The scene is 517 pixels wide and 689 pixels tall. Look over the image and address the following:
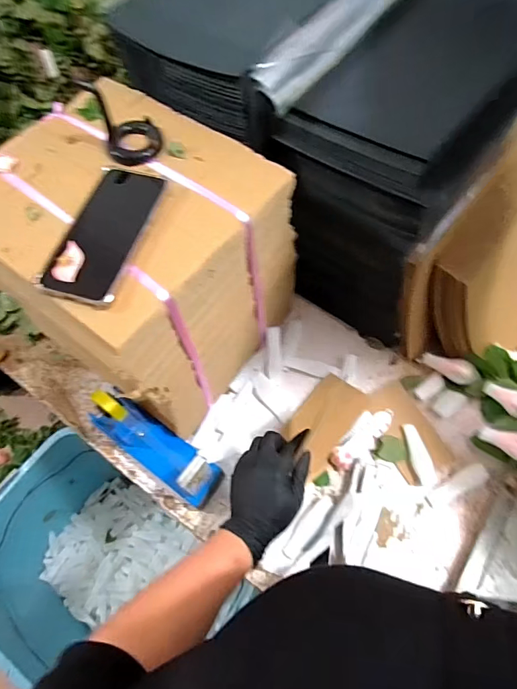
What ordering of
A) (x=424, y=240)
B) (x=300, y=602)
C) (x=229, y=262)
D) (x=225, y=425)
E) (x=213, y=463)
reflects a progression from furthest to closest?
(x=225, y=425)
(x=213, y=463)
(x=424, y=240)
(x=229, y=262)
(x=300, y=602)

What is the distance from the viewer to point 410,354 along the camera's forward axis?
0.661 meters

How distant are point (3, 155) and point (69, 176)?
0.095 meters

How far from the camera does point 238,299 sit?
53.6cm

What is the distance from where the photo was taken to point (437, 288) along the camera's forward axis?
0.580m

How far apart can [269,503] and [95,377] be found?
38.6 centimetres

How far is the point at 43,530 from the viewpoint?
1.239m

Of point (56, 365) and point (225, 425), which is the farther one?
point (56, 365)

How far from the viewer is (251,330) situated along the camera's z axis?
2.036 ft

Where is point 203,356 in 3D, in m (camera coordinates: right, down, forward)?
(-0.068, 0.015, 0.527)

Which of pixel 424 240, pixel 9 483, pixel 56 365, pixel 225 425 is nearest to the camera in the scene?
pixel 424 240

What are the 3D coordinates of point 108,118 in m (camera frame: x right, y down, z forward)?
(-0.166, -0.250, 0.472)

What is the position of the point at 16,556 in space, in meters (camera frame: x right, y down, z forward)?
(-0.660, 0.577, 1.163)

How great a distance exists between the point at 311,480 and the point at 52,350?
0.470 meters

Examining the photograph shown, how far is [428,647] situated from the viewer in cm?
22.4

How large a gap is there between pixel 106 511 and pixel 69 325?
3.638 feet

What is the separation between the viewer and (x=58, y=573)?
1.266 metres

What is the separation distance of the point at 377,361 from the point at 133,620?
484 mm

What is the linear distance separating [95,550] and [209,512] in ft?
3.037

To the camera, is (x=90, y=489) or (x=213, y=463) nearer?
(x=213, y=463)

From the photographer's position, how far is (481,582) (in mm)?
517

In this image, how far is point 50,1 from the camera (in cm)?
107.4

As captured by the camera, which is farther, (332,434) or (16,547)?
(16,547)
